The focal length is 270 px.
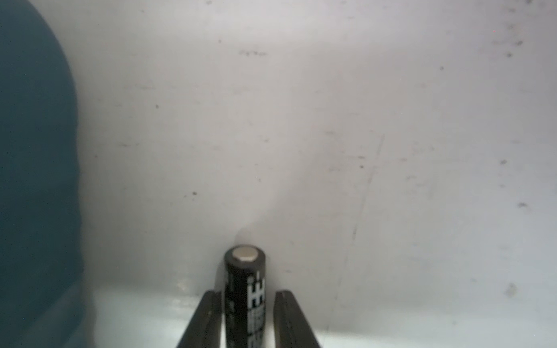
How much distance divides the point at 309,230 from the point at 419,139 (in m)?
0.045

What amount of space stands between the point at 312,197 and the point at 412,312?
0.054 metres

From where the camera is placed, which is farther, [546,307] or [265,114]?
[546,307]

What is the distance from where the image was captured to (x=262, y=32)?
0.081m

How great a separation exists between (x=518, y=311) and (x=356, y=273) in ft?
0.187

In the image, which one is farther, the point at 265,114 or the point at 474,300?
the point at 474,300

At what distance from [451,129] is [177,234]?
9.7 cm

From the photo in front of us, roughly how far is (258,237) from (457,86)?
0.078 m

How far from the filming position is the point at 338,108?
0.089 meters

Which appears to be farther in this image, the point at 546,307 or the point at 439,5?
the point at 546,307

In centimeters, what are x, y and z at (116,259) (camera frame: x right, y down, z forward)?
(-6.0, 2.9, 9.4)

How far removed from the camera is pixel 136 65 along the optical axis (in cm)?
7.9

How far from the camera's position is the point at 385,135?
0.303 feet

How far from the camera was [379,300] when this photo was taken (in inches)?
4.17

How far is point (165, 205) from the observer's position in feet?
0.300

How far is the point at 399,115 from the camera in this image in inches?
3.60

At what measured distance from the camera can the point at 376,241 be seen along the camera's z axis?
10.1 cm

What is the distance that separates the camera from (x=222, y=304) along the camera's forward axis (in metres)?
0.096

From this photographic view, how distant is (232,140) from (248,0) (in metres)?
0.041

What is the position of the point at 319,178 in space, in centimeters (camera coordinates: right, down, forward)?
(1.3, 0.1, 9.4)

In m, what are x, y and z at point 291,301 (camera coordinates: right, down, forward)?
(0.003, 0.037, 0.090)
